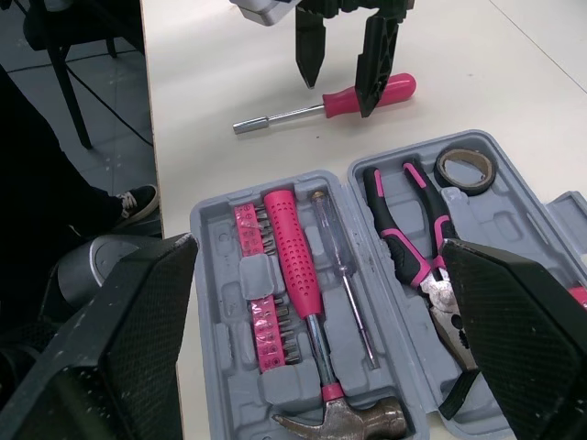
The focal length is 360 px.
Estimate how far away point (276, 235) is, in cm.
26.0
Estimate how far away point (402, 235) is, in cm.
24.5
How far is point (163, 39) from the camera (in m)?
0.435
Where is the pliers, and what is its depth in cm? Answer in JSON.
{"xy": [415, 272], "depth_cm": 23.0}
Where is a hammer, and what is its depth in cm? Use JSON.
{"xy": [382, 421], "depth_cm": 19.3}
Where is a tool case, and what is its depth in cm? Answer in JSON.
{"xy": [504, 217], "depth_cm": 25.4}
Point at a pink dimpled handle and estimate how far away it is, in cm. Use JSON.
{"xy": [294, 254], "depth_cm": 24.8}
